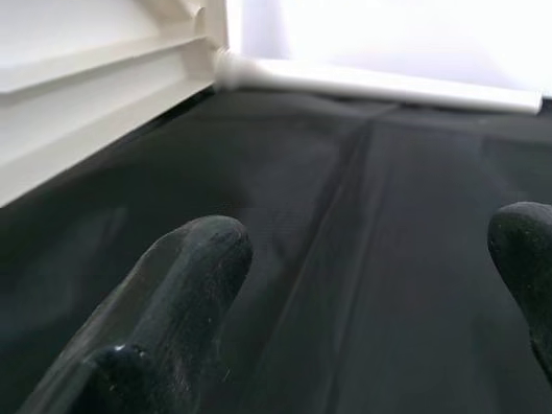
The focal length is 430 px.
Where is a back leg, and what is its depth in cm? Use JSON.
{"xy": [386, 86], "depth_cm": 53.5}
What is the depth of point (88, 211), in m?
0.21
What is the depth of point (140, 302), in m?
0.06
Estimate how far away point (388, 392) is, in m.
0.13
